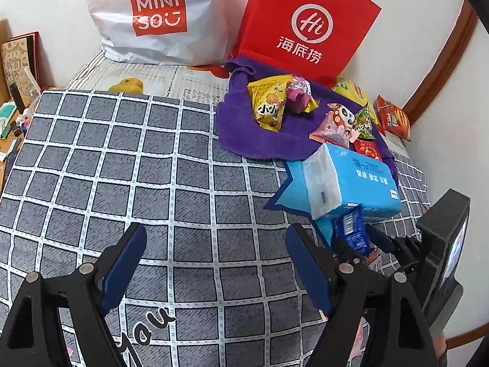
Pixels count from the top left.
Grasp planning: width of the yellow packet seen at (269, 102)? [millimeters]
Around 48 mm across.
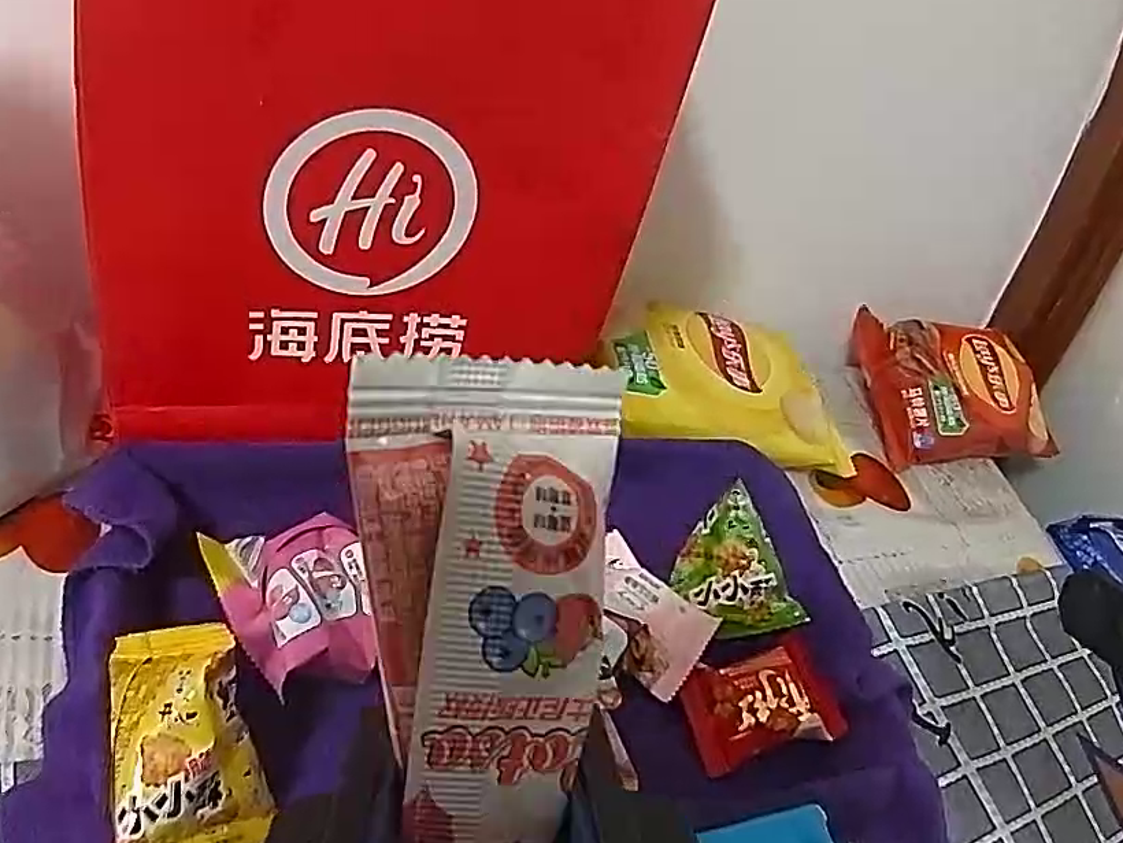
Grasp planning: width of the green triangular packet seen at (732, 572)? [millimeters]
Around 51 mm across.
